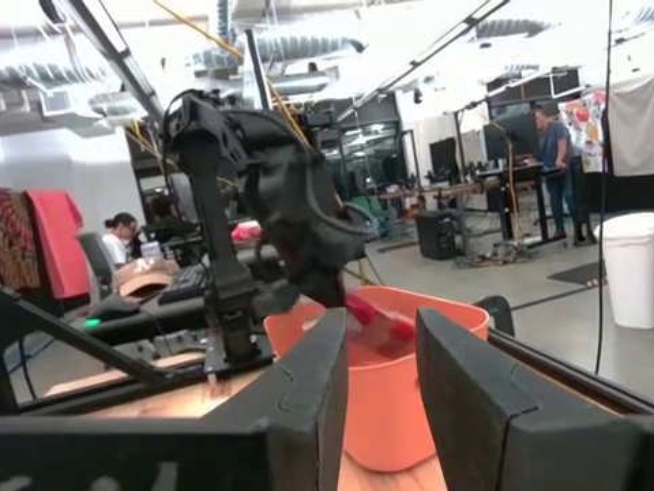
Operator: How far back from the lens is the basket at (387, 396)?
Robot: About 0.40 m
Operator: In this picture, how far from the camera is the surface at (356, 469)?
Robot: About 0.44 m
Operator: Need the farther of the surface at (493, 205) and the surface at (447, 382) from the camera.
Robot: The surface at (493, 205)
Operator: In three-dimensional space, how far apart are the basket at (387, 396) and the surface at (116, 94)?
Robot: About 5.19 m
